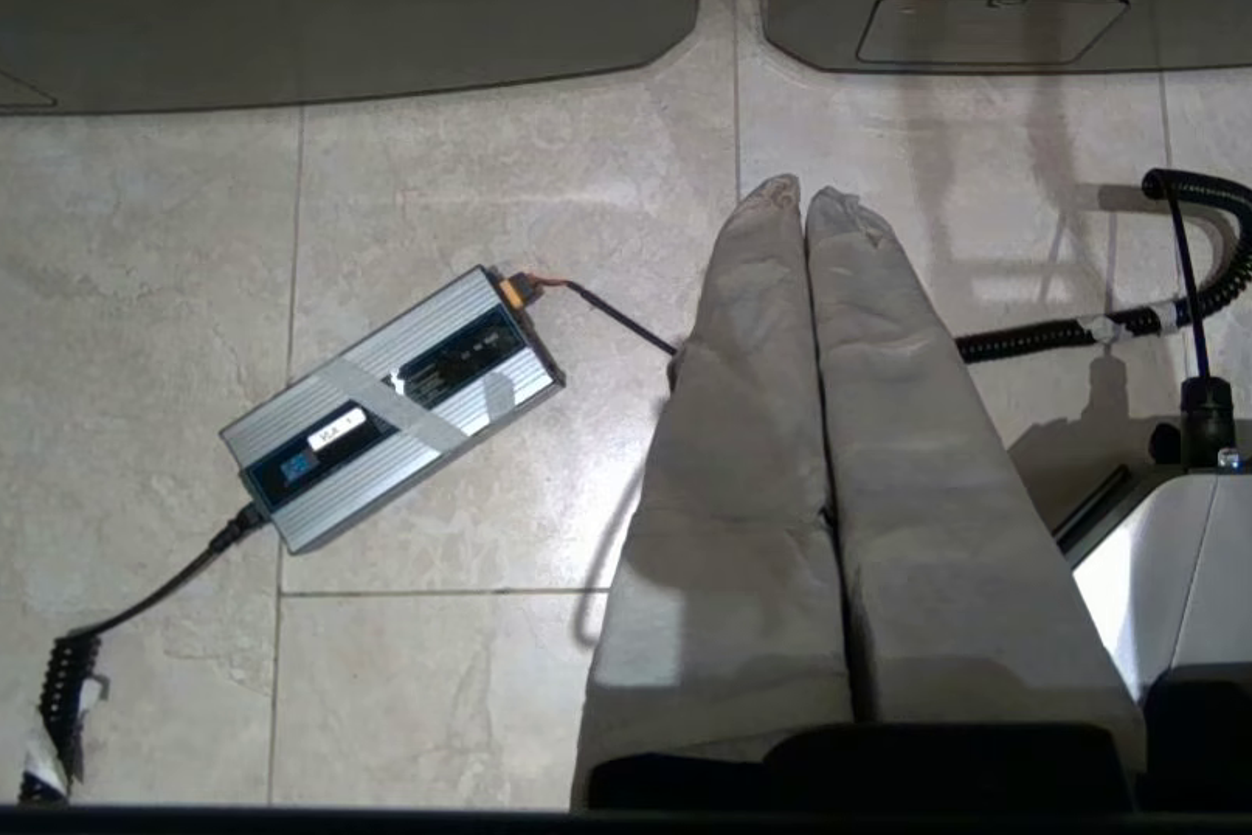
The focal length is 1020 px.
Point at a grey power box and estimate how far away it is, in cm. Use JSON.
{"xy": [450, 371], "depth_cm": 70.0}
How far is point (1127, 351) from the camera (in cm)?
75.6
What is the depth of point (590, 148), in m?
0.775
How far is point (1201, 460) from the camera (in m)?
0.530
